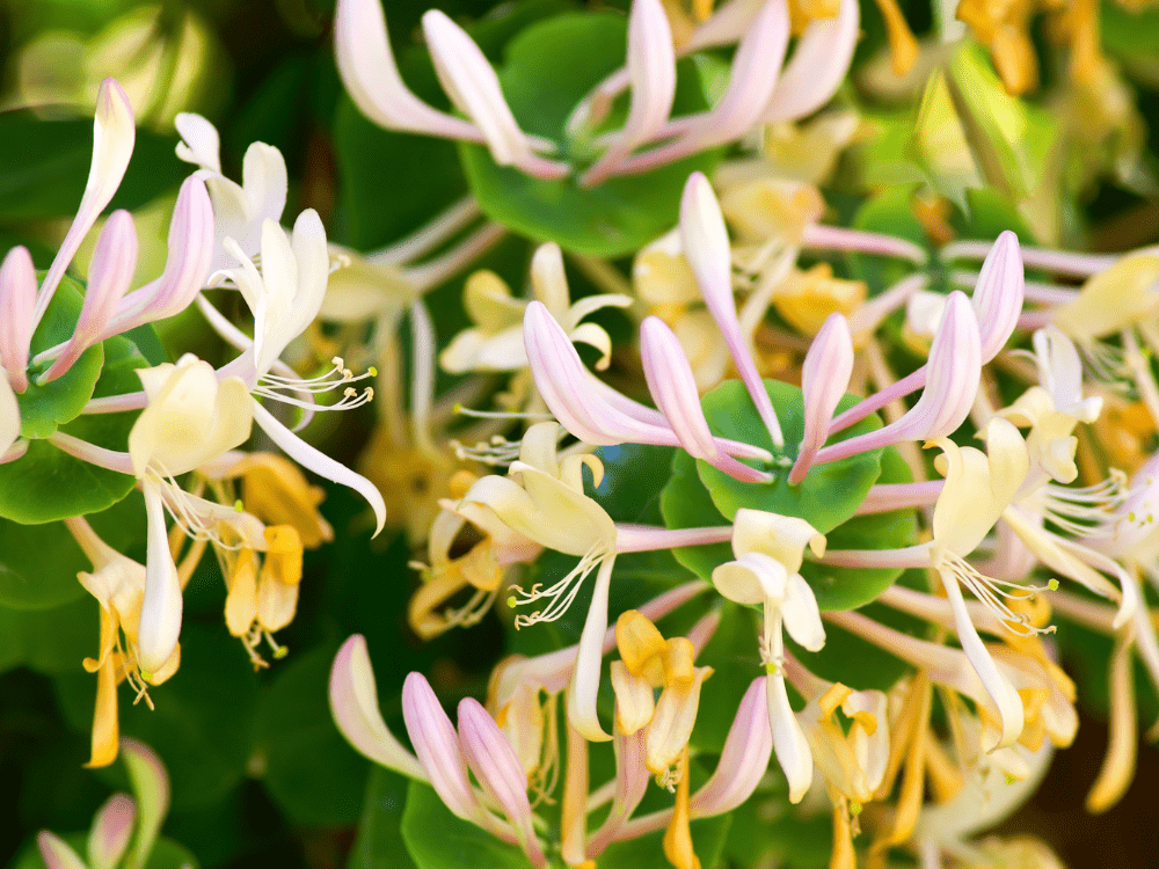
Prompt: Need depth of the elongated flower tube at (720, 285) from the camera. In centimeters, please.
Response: 22.0 centimeters.

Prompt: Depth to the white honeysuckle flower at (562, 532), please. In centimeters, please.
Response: 20.5 centimeters.

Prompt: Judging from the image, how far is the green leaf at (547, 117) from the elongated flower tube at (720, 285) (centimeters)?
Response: 6.1 centimeters.

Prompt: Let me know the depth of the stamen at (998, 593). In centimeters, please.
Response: 23.2 centimeters.

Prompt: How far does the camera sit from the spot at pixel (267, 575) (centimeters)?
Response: 21.4 centimeters.

